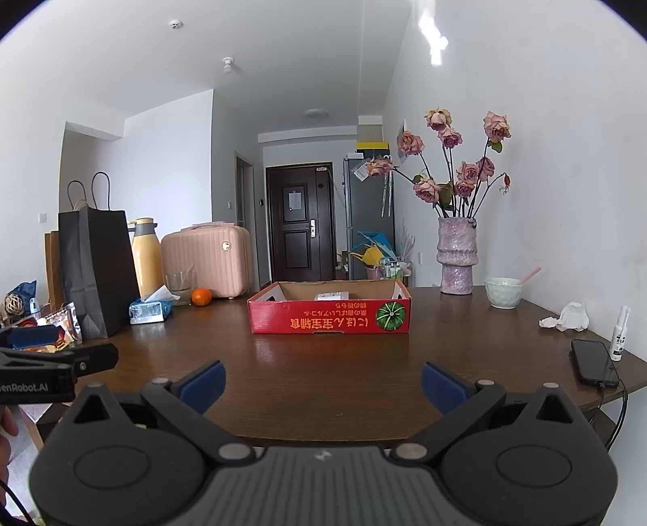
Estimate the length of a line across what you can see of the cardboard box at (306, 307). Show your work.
True size ≈ 31.6 cm
Edges: (248, 309), (410, 306)
Size in pixels = sqrt((410 - 248)^2 + (309 - 306)^2) = 162 px
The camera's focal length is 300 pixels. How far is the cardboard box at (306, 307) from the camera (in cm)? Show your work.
Depth = focal length * true size / size in pixels = 300 * 31.6 / 162 = 58.5 cm
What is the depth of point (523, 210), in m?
0.738
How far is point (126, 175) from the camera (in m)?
2.863
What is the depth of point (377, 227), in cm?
331.4
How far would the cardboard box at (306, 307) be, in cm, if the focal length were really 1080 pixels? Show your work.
Depth = focal length * true size / size in pixels = 1080 * 31.6 / 162 = 210.7 cm
